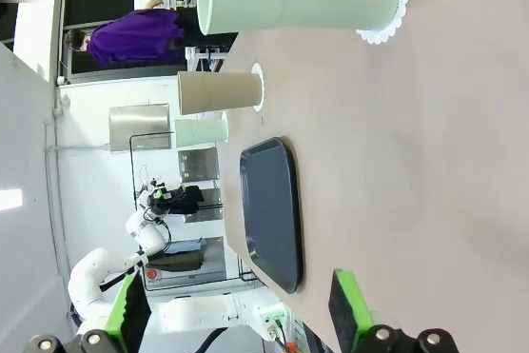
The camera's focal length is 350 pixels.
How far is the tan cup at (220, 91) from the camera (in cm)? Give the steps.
True span ≈ 7.1 cm
Edges: (220, 73), (220, 109)
Apparent span = 109 - 73 = 36 px
Distance = focal length × true span / apparent span = 350 × 7.1 / 36 = 69.0 cm
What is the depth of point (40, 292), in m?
3.18
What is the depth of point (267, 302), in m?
1.04
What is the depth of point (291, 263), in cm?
55.7
